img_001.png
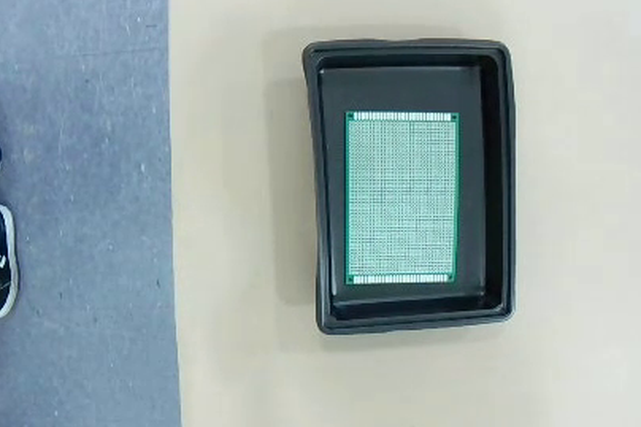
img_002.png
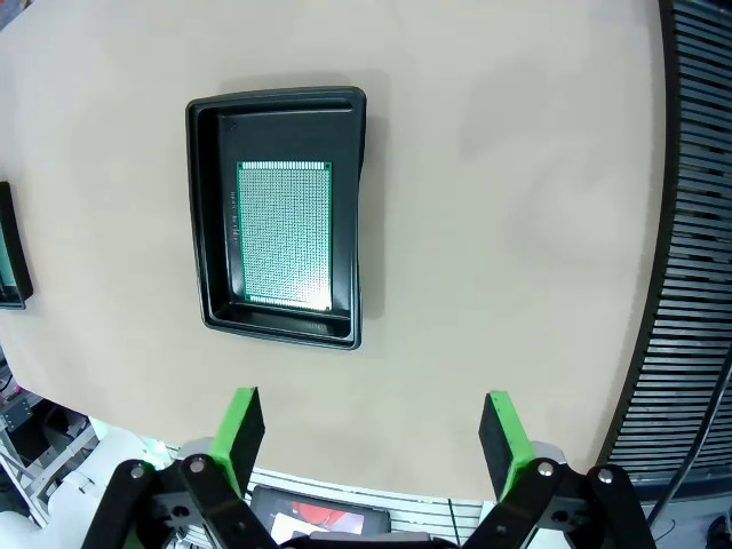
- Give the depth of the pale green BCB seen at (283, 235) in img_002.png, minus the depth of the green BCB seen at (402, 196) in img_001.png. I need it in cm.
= -6.3
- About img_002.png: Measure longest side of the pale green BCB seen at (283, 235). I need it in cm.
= 12.1
